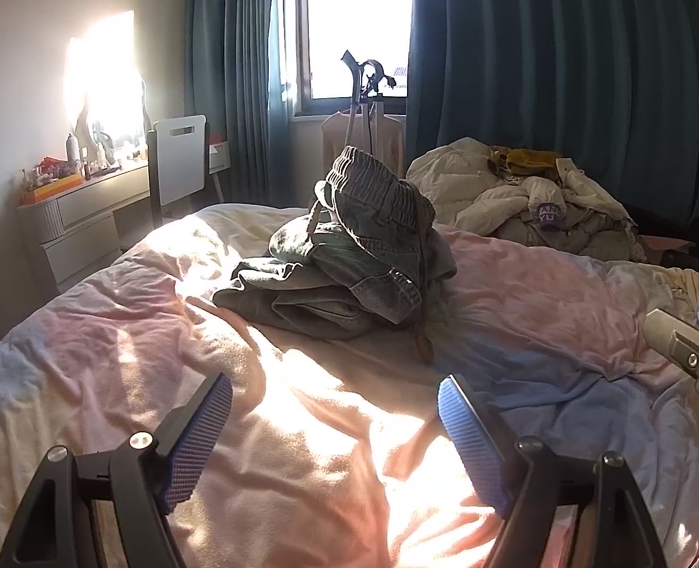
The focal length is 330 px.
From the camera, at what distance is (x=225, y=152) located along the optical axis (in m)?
1.60

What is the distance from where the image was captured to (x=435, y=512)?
173 mm

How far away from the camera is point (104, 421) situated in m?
0.21

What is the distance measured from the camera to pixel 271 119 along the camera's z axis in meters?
1.50

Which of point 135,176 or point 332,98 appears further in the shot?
point 332,98

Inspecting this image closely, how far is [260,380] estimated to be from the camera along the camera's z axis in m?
0.29

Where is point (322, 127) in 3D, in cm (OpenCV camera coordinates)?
(-12.2, -75.7, 142.3)

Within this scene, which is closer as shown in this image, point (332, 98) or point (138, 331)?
point (138, 331)

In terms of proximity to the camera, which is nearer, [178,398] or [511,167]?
[178,398]

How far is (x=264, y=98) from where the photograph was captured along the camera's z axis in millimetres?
1440

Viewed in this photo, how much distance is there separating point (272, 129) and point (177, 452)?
1.74m

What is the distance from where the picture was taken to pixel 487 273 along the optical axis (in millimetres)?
459

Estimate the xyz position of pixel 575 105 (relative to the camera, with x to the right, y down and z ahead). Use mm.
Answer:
(1026, -799, 1014)

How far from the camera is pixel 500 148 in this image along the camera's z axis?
1.20m

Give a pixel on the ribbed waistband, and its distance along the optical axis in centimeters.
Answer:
(375, 184), 31.4 centimeters

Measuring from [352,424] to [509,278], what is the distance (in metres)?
0.34

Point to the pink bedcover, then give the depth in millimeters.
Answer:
(122, 332), 324 millimeters

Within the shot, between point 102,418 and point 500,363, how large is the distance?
408mm

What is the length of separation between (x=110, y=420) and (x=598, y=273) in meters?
0.74
